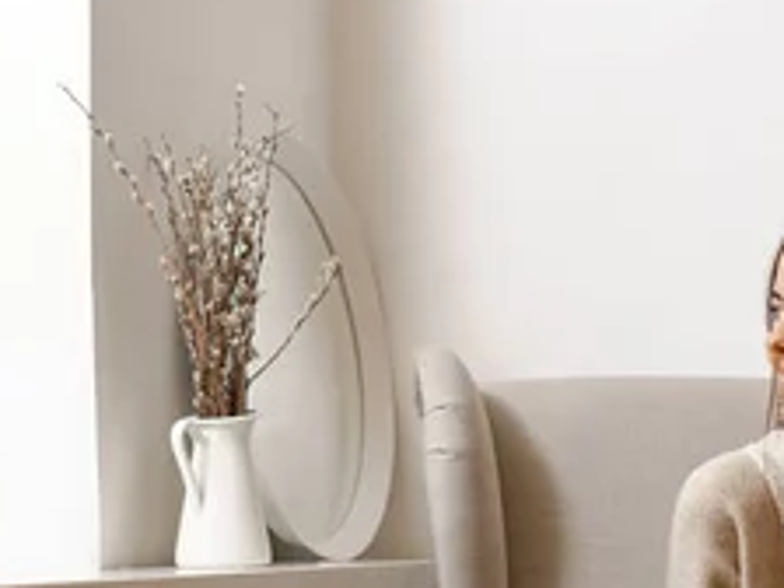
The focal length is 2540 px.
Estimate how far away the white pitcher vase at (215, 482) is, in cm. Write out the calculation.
Edge pixels: (215, 416), (225, 570)
Physical size ≈ 14.7 cm
Size in pixels = sqrt((225 - 215)^2 + (570 - 416)^2) = 154 px
Depth = focal length * physical size / size in pixels = 2540 * 14.7 / 154 = 242.5 cm
